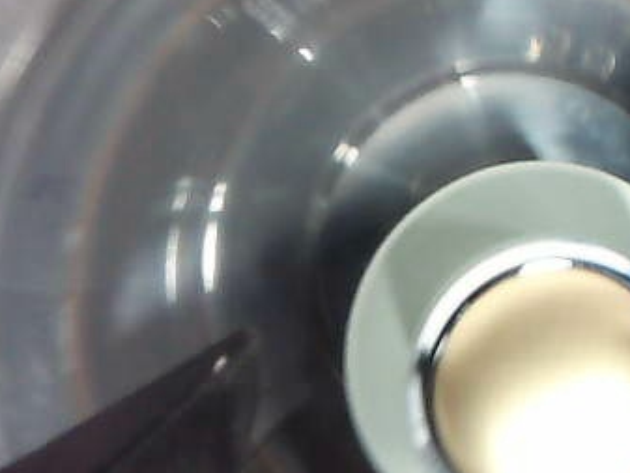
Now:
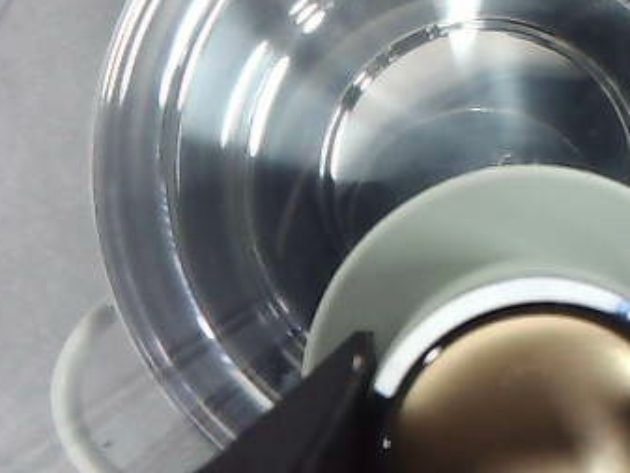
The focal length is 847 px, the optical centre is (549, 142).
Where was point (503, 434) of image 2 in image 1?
moved
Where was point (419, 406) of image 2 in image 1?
moved
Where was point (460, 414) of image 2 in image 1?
moved
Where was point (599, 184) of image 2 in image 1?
moved
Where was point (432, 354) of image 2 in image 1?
moved
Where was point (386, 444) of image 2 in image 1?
on the gripper
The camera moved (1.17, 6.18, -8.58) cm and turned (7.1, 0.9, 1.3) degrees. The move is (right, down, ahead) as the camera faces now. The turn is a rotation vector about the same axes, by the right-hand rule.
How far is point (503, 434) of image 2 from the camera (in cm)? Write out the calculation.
Same point in image 1: it moved, so can't triangulate
Estimated depth ≈ 10.5 cm
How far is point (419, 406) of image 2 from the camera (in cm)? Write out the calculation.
Same point in image 1: it moved, so can't triangulate
Estimated depth ≈ 10.5 cm
